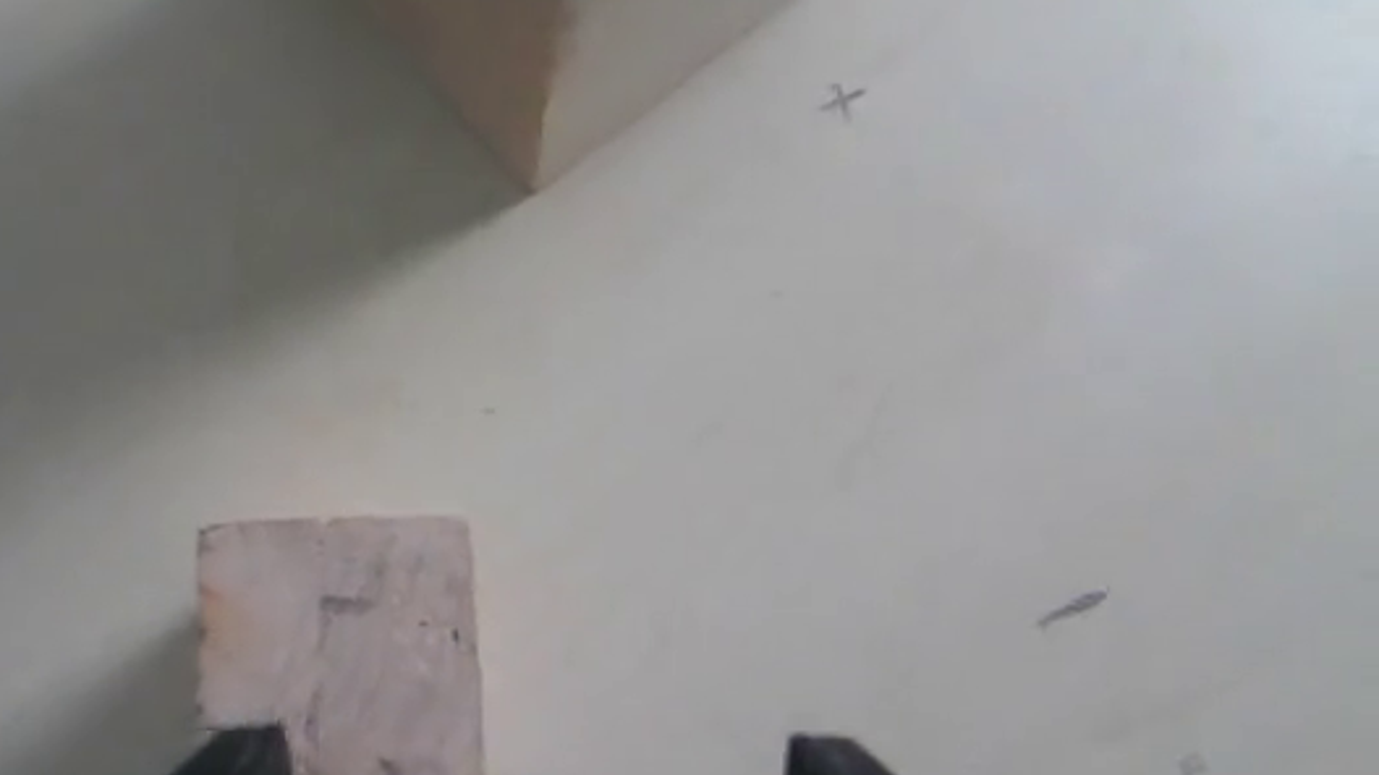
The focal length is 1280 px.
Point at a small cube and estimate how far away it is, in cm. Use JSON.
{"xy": [336, 621], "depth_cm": 17.9}
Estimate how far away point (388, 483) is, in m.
0.226
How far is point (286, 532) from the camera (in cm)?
18.2
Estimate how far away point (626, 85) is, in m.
0.231
